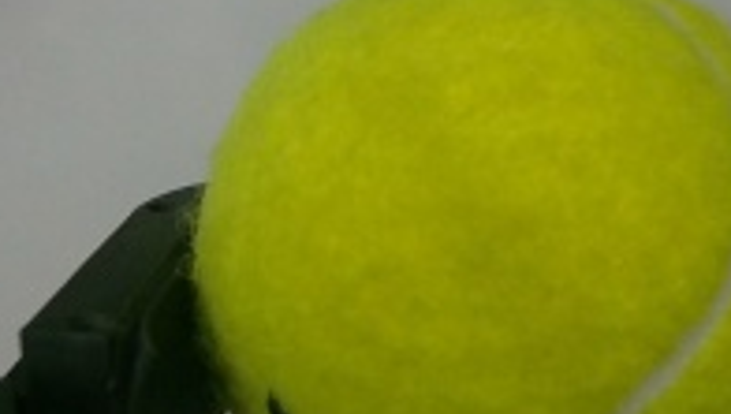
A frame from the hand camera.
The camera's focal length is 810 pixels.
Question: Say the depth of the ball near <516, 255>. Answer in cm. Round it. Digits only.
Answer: 6

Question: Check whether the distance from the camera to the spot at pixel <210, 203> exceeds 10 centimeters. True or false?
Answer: False

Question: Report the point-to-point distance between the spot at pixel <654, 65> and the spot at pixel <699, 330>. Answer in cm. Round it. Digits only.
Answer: 2

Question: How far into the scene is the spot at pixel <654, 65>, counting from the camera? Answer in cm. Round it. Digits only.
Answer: 7

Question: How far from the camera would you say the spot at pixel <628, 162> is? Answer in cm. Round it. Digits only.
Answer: 6

